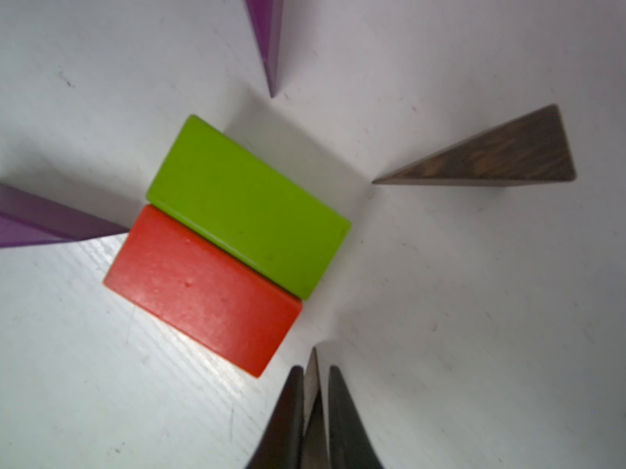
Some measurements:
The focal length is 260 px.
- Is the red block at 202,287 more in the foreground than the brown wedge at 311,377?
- yes
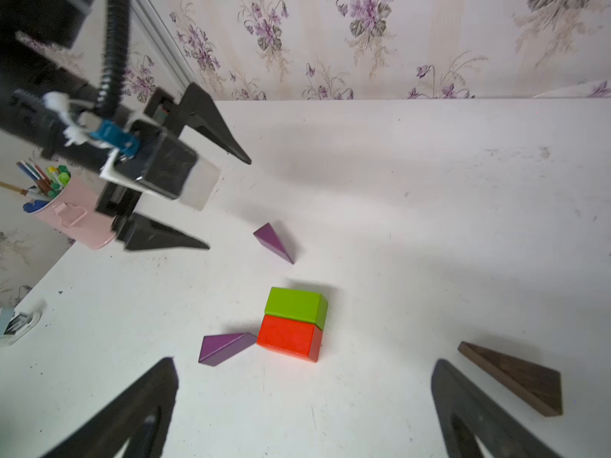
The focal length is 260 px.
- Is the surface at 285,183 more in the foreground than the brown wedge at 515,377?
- no
